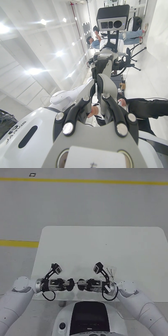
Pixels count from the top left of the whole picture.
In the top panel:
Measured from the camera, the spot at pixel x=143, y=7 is 1550 millimeters away.
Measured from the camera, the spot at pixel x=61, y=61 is 4249 millimeters away.
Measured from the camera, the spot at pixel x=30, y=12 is 3085 millimeters away.
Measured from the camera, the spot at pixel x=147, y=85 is 1519 millimeters away.
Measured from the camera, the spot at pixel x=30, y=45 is 3134 millimeters away.
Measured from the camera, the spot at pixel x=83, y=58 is 5684 millimeters away.
